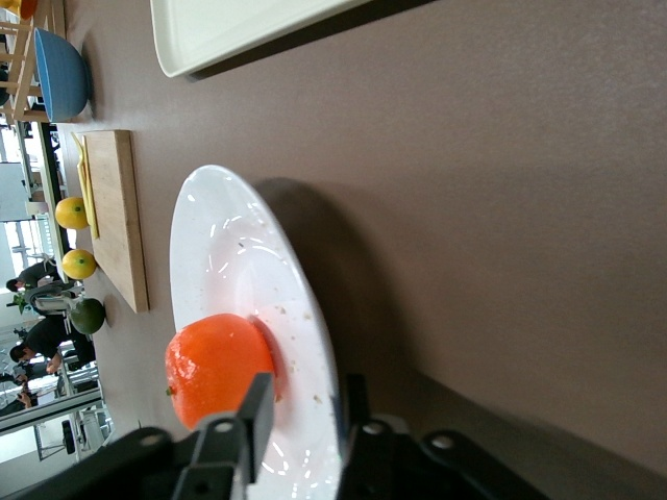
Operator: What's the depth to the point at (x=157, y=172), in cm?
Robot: 41.1 centimetres.
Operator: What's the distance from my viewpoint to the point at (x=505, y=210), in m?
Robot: 0.126 metres.
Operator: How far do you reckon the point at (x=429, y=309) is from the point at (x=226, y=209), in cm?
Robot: 13.3 centimetres.
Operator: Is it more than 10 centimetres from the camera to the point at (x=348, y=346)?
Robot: Yes.
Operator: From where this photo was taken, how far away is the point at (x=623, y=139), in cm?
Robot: 9.9 centimetres.
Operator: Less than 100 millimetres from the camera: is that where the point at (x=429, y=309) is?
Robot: No.
